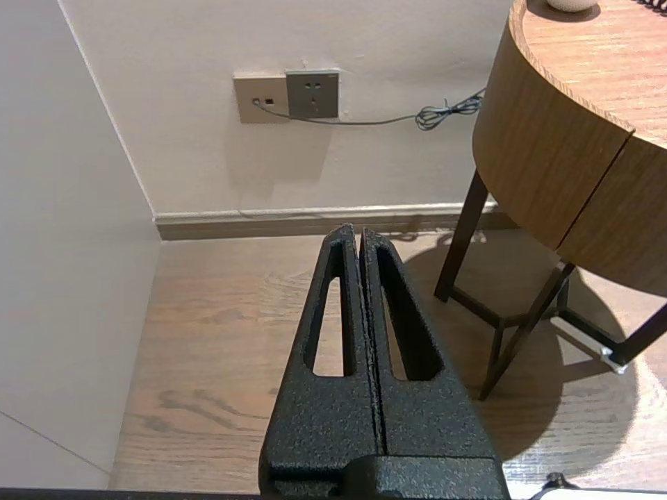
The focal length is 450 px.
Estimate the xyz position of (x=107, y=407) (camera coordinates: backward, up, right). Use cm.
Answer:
(-71.5, -25.9, -37.0)

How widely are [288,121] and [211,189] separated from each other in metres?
0.24

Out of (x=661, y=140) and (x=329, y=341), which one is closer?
(x=661, y=140)

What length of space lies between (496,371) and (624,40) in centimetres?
49.7

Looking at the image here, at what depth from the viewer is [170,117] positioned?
788mm

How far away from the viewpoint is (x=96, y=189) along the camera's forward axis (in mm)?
718

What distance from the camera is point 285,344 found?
885 millimetres

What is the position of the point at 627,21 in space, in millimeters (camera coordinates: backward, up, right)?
(-482, 242, 312)

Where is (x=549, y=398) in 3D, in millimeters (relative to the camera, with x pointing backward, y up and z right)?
(-814, -271, 391)

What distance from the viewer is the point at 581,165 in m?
0.40

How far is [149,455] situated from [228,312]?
0.30 metres

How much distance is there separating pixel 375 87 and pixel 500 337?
0.51m

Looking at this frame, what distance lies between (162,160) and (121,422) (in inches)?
19.23

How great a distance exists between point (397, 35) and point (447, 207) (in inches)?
17.04

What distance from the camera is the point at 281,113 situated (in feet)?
2.61

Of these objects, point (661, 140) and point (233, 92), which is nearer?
point (661, 140)

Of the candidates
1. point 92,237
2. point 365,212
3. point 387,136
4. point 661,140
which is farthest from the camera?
point 365,212

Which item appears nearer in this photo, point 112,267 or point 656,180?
point 656,180

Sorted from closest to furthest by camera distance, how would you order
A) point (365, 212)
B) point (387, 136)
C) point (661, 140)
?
point (661, 140) → point (387, 136) → point (365, 212)

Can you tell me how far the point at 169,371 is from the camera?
0.83m

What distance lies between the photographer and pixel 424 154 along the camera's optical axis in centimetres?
90.0

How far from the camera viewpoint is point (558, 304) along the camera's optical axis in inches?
35.06

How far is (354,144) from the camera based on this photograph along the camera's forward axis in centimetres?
86.7
